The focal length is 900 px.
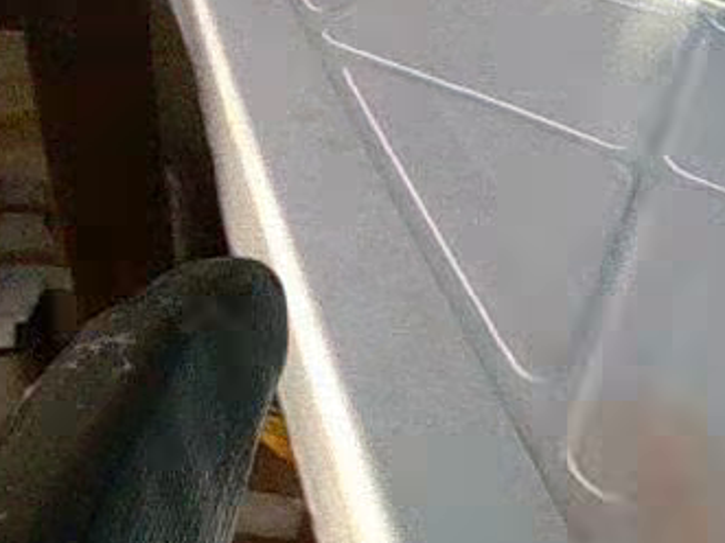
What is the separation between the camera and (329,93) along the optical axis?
215 mm

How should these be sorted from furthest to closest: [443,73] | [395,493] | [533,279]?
[443,73], [533,279], [395,493]

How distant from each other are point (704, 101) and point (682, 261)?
82mm

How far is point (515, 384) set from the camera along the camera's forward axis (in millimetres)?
145

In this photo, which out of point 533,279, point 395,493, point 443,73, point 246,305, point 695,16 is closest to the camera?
point 246,305

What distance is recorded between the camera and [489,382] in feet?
0.47

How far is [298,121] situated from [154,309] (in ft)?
0.40

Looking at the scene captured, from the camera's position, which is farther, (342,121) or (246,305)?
(342,121)

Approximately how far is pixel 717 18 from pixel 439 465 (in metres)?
0.23

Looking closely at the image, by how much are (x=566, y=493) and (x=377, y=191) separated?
0.261ft

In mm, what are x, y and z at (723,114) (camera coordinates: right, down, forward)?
(100, -44, 235)

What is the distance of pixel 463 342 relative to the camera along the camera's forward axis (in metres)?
0.15

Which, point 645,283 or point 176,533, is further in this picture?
point 645,283

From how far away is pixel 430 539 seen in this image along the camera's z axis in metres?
0.12

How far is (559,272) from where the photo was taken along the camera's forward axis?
17.1 cm

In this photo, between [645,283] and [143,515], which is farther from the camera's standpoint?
[645,283]

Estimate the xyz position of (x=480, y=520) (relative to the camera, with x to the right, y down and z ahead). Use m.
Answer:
(0.016, 0.034, 0.122)

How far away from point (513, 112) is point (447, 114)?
1.8 cm

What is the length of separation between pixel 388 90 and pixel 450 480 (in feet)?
0.39

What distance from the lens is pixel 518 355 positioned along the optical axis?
151mm

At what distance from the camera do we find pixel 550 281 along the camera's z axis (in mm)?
168

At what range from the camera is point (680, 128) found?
0.23 meters

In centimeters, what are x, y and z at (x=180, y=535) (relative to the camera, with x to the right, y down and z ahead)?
(-1.5, 2.2, 7.7)
